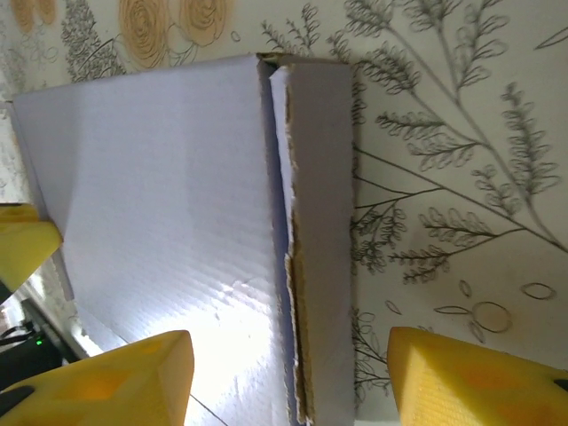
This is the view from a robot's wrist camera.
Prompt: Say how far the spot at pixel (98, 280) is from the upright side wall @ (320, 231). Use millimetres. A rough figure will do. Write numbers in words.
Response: one hundred fifty-five millimetres

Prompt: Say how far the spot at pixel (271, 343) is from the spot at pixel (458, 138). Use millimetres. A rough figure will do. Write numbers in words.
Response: seventy-seven millimetres

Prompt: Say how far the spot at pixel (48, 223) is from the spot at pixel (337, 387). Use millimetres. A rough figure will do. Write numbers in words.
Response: one hundred ninety-two millimetres

